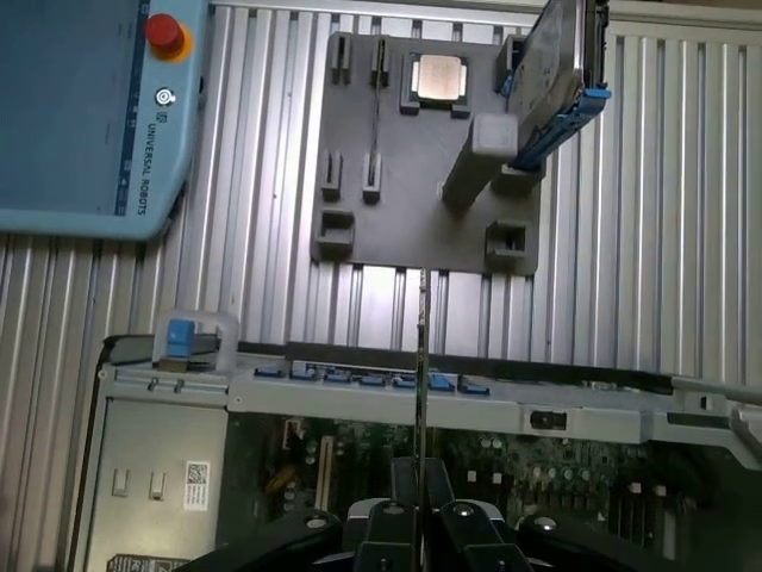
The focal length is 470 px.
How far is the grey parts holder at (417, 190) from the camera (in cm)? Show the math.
True span ≈ 21.3 cm
Edge pixels: (422, 266), (441, 42)
Span in pixels = √((441 − 422)² + (266 − 42)²) = 225 px
Distance from the camera = focal length × true span / span in pixels = 470 × 21.3 / 225 = 44.5 cm
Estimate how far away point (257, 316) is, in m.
0.426
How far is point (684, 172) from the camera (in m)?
0.445
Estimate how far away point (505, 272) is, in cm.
42.7
